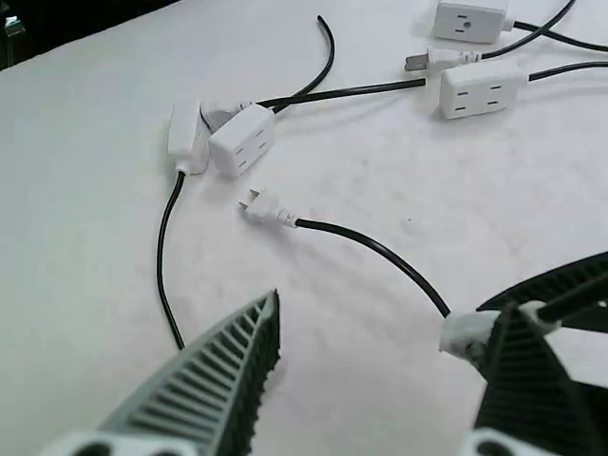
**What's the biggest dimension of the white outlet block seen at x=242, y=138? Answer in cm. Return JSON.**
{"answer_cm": 5.4}

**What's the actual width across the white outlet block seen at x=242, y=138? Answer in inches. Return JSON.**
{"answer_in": 1.3}

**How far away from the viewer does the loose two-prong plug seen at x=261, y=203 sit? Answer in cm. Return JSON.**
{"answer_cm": 28.5}

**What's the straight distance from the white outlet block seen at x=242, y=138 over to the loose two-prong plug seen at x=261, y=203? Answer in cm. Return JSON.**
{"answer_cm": 4.8}

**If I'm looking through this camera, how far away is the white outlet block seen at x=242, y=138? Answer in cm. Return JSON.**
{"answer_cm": 29.3}

